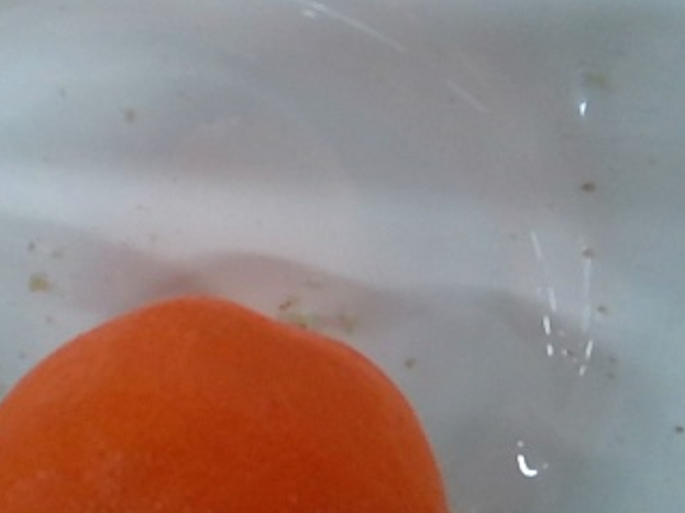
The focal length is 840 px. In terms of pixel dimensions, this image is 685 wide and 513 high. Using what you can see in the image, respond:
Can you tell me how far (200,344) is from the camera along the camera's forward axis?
11.4 centimetres

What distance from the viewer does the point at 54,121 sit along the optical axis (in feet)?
0.48

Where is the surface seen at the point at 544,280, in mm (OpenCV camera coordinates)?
(38, 4, 164)

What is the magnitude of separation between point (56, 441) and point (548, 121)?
0.10m

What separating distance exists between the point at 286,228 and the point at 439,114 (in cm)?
3.5

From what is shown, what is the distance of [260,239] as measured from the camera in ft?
0.52

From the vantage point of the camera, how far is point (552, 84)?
146 mm

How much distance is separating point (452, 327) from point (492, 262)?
0.050ft

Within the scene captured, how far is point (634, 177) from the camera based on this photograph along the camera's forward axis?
151 millimetres

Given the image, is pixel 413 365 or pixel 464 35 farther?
pixel 413 365

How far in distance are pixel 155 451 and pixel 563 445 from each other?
10.2 centimetres

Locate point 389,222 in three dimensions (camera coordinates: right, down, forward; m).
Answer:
(0.009, -0.006, 0.157)

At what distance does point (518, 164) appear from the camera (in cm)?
15.4

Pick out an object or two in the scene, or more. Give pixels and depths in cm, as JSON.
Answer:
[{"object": "white plate", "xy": [220, 48], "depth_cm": 14.1}]

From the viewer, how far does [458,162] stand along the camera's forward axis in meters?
0.15

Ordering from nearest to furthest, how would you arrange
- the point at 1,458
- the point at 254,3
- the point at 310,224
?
the point at 1,458, the point at 254,3, the point at 310,224

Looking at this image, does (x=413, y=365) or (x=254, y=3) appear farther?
(x=413, y=365)

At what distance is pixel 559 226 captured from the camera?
159mm
